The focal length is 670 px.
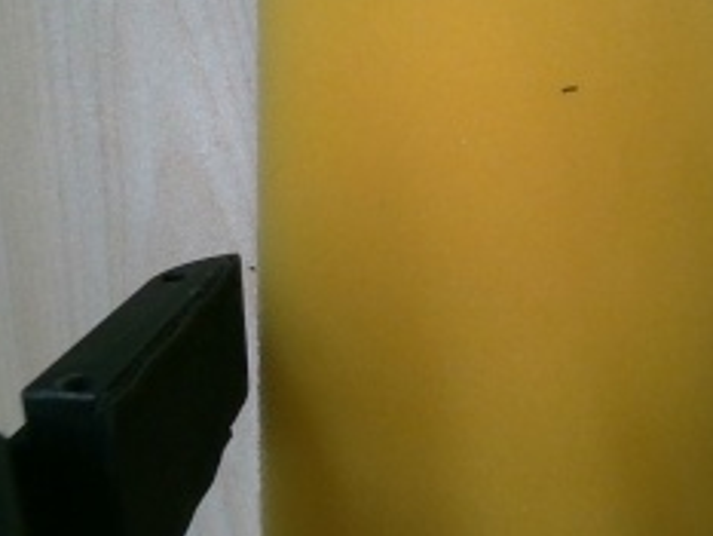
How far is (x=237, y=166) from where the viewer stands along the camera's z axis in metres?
0.13

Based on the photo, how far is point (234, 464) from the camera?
0.12 meters

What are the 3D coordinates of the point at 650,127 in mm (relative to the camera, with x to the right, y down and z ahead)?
(38, -18, 81)

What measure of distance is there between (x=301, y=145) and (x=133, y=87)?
0.191ft

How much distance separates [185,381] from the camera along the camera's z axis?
0.08m

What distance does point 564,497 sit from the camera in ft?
0.27

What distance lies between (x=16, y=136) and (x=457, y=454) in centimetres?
10.6

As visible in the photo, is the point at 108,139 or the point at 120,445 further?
the point at 108,139

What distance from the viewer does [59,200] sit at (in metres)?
0.13

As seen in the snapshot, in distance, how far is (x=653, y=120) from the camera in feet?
0.27

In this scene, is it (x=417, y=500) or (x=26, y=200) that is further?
(x=26, y=200)

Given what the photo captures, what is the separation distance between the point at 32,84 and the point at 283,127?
7.2cm

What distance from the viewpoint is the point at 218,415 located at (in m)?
0.09

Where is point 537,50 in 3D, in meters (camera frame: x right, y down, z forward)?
(0.024, -0.028, 0.084)

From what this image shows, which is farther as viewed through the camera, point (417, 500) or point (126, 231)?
point (126, 231)

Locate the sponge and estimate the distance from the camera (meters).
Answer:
[524, 255], 0.084 meters

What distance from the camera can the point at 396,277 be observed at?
0.09m

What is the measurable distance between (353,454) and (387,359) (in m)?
0.01
